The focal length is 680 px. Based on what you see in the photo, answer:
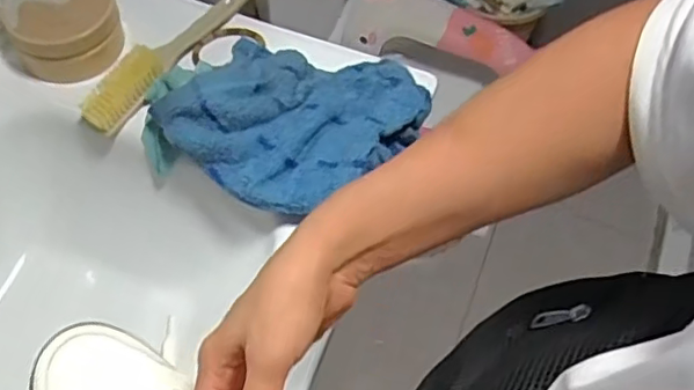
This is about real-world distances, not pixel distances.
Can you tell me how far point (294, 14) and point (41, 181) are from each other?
0.805 meters

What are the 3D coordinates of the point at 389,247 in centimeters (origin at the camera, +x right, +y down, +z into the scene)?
(2.1, 2.8, 35.2)

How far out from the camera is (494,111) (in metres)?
0.350

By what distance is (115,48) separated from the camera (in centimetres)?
70.7

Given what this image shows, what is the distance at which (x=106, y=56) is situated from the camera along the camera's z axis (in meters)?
0.713

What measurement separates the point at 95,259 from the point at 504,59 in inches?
36.88

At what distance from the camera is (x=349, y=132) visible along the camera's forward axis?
0.571m

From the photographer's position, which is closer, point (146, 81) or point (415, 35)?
point (146, 81)

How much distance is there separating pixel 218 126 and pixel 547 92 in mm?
309

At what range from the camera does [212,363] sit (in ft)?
1.110

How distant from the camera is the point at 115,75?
627 mm

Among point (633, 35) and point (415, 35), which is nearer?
point (633, 35)

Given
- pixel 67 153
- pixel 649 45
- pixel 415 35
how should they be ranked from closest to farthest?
pixel 649 45, pixel 67 153, pixel 415 35

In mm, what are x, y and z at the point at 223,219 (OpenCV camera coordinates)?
(-119, 24, 631)

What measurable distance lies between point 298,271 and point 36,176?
0.408 meters

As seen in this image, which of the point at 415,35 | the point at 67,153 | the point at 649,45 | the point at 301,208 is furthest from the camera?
the point at 415,35

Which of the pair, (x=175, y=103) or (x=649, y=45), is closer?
(x=649, y=45)

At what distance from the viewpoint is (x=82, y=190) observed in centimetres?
63.5

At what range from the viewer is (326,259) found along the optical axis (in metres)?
0.331

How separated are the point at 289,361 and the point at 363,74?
33.9 centimetres

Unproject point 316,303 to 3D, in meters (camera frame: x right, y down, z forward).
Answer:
(-0.016, 0.054, 0.329)

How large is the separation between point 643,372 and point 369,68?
37.8 centimetres

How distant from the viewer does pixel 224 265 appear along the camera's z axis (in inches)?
24.97
